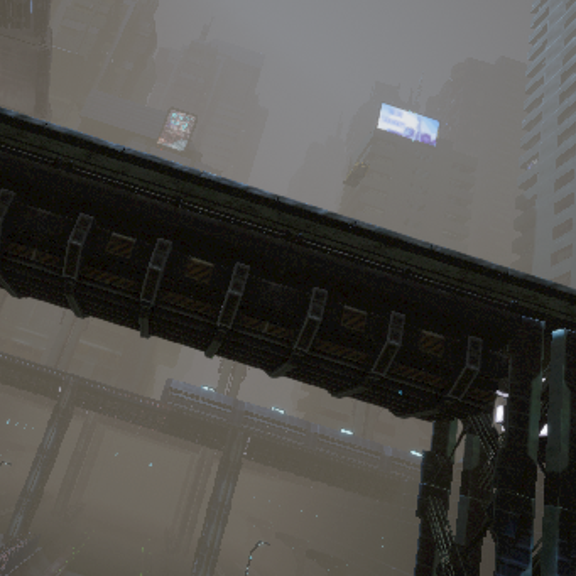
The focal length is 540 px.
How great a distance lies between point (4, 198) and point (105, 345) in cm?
5940

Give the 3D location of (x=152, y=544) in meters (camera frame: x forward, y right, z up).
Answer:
(64.18, -16.30, -30.03)

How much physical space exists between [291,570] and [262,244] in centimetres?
6430

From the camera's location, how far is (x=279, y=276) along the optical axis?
9.20 m

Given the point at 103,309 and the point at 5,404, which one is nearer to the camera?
the point at 103,309

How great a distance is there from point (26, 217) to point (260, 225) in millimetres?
3934

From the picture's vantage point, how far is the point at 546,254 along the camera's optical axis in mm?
60448

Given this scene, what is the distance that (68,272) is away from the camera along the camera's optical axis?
8.46 m

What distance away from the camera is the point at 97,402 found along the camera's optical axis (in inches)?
1603

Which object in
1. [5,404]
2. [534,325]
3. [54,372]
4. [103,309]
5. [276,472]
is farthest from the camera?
[5,404]

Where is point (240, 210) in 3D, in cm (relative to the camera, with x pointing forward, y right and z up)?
(907, -85, 134)

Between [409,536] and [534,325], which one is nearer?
[534,325]

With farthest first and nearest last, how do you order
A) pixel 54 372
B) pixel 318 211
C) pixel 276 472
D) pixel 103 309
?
pixel 276 472, pixel 54 372, pixel 103 309, pixel 318 211

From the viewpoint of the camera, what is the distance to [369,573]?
4485 centimetres

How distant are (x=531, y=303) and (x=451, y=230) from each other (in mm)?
76374

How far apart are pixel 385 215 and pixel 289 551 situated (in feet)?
152

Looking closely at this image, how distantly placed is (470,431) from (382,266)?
12.8ft

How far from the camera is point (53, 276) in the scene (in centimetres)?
875

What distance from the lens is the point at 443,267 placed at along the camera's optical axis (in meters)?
9.41

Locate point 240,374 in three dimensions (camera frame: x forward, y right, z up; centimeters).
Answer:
(5421, -503, -840)

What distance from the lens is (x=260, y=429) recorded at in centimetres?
4233

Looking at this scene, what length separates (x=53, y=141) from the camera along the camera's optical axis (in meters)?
8.19
